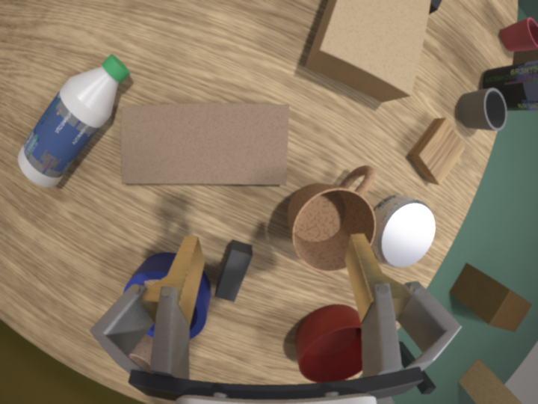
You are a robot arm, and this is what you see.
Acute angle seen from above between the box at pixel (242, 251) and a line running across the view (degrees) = 69
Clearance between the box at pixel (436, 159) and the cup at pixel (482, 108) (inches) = 1.4
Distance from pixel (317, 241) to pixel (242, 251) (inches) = 3.4
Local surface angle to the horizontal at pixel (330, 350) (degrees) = 1
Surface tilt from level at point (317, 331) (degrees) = 89
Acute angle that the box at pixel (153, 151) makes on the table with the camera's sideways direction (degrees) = 2
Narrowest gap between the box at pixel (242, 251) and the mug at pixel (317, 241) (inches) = 1.7
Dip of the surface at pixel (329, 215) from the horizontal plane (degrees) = 0
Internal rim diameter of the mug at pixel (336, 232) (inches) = 3.0
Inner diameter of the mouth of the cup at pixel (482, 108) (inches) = 1.9
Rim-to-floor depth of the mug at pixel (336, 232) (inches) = 2.4
